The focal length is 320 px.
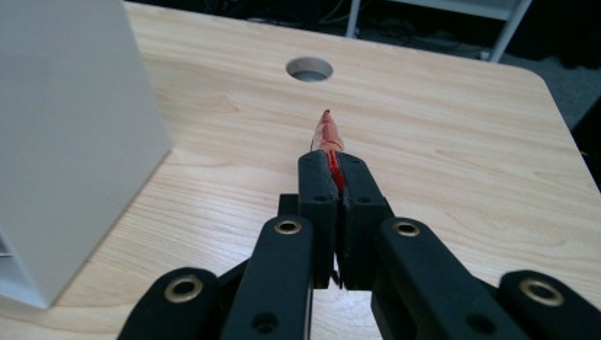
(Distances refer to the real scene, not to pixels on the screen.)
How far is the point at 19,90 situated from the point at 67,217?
0.066 m

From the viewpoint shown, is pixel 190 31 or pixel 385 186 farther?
pixel 190 31

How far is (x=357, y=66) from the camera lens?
342mm

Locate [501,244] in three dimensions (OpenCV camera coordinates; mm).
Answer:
(130, 48, 202)

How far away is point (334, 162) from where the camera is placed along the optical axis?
0.110m

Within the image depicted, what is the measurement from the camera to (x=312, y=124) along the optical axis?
0.893 feet

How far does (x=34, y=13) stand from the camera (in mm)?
123

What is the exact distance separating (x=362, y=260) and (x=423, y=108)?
25.0 cm

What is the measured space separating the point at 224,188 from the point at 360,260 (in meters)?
0.156

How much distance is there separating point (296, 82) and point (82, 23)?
0.197 meters

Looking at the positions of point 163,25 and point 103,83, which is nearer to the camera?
point 103,83

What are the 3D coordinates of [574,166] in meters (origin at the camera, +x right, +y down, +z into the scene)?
(0.223, -0.003, 0.253)

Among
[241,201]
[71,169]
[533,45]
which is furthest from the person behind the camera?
[533,45]

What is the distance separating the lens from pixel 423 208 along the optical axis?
0.218 meters

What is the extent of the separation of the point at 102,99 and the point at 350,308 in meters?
0.173

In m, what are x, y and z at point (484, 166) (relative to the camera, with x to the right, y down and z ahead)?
(0.146, -0.003, 0.248)

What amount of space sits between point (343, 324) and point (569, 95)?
2.021m

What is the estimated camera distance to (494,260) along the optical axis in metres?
0.194

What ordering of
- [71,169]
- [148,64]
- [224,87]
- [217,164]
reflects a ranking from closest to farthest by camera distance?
[71,169] → [217,164] → [224,87] → [148,64]

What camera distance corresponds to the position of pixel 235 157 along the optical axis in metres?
0.241

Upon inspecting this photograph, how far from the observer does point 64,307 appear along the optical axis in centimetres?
16.4

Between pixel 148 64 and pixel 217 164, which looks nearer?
pixel 217 164

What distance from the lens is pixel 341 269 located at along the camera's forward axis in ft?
0.280
